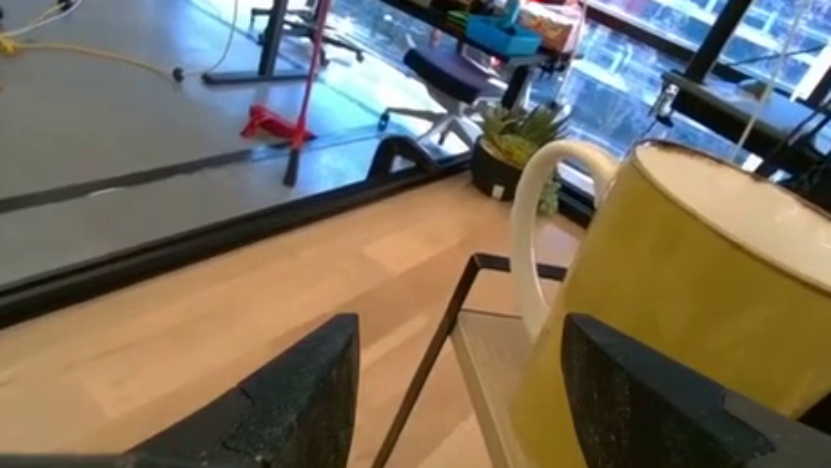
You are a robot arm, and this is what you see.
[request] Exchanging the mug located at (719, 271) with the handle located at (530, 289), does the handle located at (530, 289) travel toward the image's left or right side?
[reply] right
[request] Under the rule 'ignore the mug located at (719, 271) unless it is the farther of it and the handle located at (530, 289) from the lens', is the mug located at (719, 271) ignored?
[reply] yes
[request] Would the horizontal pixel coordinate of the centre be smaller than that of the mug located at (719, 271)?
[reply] yes
